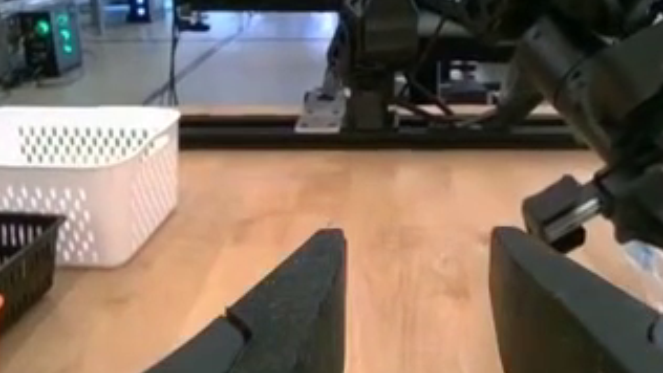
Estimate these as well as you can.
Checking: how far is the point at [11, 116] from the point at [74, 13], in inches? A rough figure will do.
My estimate is 181in.
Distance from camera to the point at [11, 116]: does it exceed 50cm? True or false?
true
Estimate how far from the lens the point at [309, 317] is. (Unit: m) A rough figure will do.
The camera is 0.08m from the point at [309, 317].
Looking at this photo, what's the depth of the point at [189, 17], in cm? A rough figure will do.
Roughly 142cm from the viewpoint.
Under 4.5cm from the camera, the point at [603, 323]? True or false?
false
